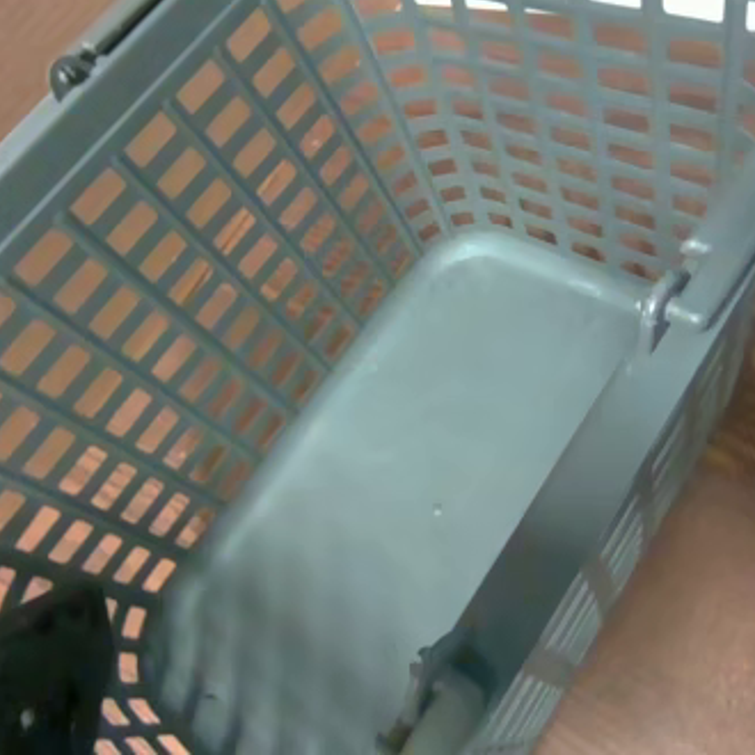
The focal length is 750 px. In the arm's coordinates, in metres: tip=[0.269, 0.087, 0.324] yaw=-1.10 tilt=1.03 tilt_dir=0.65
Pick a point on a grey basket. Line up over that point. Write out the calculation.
Grey basket: pixel (280, 364)
Where the gripper would land: (539, 675)
Error right in the picture: about -0.192 m
Error up in the picture: about 0.214 m
Picture right, in the arm's axes = (cos(yaw), sin(yaw)) = (cos(-1.10), sin(-1.10)) = (0.454, -0.891)
Picture up, in the arm's axes = (-sin(yaw), cos(yaw)) = (0.891, 0.454)
Move = error right * picture right + error up * picture up = -0.192 * (0.454, -0.891) + 0.214 * (0.891, 0.454) = (0.104, 0.268) m
New position = tip + move = (0.269, 0.087) + (0.104, 0.268) = (0.373, 0.355) m
Distance to move = sqrt(0.104^2 + 0.268^2) = 0.287 m
Lined up before the move (within 0.02 m)? 0.287 >= 0.02, so no
